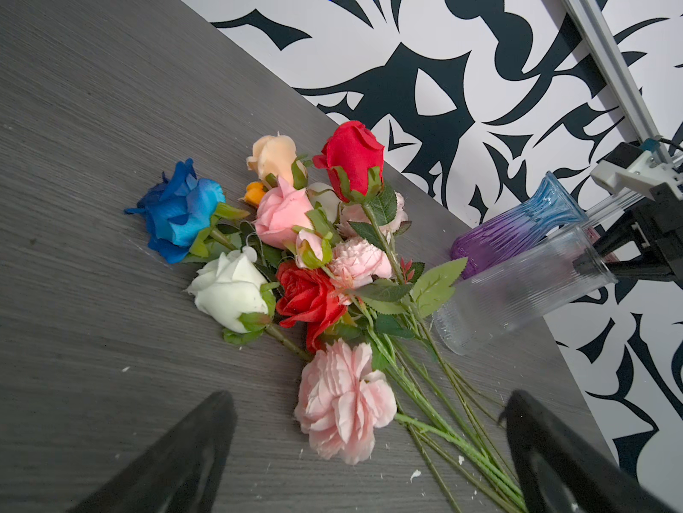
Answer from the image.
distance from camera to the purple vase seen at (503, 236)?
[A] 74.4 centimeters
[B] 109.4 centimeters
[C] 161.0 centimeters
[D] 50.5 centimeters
D
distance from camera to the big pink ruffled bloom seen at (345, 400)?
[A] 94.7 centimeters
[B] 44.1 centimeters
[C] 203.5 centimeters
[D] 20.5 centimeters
D
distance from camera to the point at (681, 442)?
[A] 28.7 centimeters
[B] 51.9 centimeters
B
